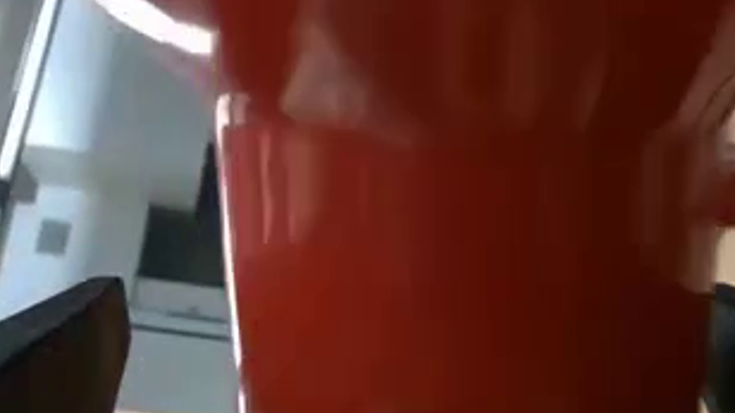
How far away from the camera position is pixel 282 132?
0.073 meters

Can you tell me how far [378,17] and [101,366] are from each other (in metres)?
0.058

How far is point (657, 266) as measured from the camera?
77 millimetres

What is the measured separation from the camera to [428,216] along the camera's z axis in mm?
71

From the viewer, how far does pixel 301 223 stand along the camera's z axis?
0.075 metres

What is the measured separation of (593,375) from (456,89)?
33mm

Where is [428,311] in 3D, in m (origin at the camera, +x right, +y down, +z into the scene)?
(0.006, 0.010, 0.074)

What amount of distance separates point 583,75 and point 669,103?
0.033 feet

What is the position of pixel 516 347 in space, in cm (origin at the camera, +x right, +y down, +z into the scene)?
(1.4, 1.3, 7.5)

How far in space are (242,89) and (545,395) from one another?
0.136 ft

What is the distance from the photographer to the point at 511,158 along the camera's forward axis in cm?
6.9

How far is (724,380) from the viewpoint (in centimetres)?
10.0

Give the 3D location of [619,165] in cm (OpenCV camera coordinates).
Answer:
(2.3, -0.4, 7.1)

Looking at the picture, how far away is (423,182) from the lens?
70 mm

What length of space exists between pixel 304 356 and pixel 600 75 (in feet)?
0.132

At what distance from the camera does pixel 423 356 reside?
75mm

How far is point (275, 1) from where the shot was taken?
63mm
